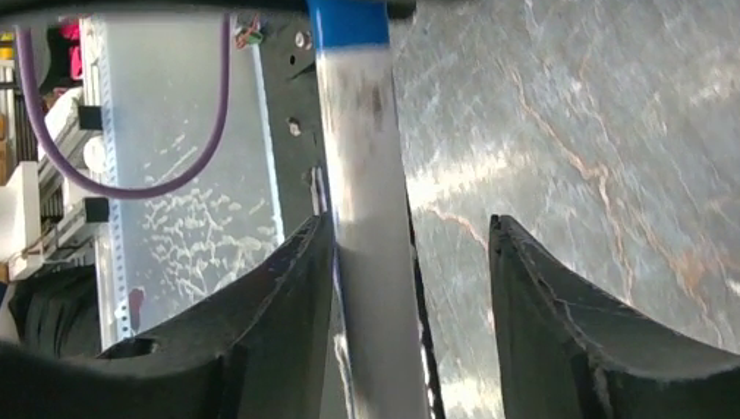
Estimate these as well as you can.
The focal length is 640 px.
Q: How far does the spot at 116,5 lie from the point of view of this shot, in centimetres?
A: 10.2 cm.
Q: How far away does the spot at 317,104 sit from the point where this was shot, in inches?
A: 14.6 in.
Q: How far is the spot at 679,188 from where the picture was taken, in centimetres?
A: 20.3 cm.
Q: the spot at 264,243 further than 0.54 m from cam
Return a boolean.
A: False
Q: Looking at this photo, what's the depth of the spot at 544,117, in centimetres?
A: 24.6 cm.
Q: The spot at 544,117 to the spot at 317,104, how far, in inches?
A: 6.4 in.
